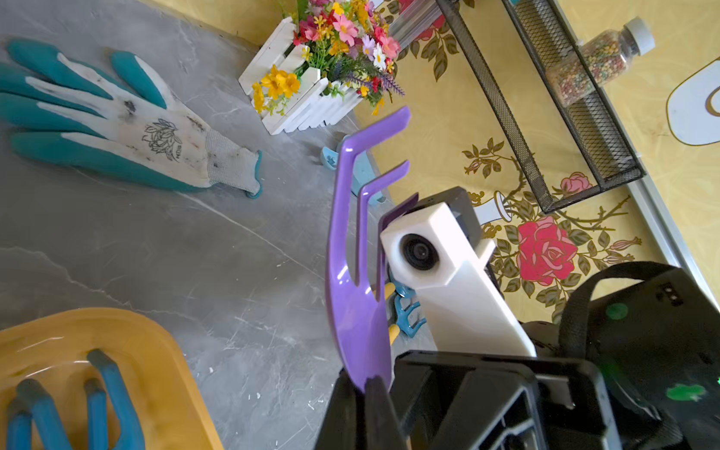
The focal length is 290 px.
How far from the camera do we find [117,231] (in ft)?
0.79

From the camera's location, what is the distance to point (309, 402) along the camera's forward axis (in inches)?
12.32

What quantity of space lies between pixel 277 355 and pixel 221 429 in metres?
0.08

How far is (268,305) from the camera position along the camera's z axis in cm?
32.1

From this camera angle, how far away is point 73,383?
184 millimetres

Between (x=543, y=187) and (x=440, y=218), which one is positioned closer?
(x=440, y=218)

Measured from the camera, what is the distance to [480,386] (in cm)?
12.0

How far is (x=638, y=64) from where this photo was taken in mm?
494

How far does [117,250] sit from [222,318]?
103 mm

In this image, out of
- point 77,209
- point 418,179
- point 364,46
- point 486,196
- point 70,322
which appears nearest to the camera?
point 70,322

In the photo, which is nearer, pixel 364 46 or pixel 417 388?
pixel 417 388

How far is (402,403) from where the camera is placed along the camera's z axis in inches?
5.15

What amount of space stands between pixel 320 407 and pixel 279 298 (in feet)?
0.40

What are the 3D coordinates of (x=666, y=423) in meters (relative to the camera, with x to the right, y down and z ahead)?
(0.165, 0.100, 0.158)

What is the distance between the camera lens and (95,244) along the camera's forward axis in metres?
0.22

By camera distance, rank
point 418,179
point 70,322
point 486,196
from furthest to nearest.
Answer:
point 418,179 → point 486,196 → point 70,322

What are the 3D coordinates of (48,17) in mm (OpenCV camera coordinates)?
(-289, -180, 263)

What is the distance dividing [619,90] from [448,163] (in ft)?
1.00

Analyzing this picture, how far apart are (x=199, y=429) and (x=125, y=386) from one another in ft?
0.19

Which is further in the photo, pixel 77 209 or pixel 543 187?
pixel 543 187

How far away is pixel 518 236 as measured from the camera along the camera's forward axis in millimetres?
618

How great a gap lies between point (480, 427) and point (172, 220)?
0.964ft

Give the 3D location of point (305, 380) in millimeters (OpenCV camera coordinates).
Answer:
(-61, 163, 320)
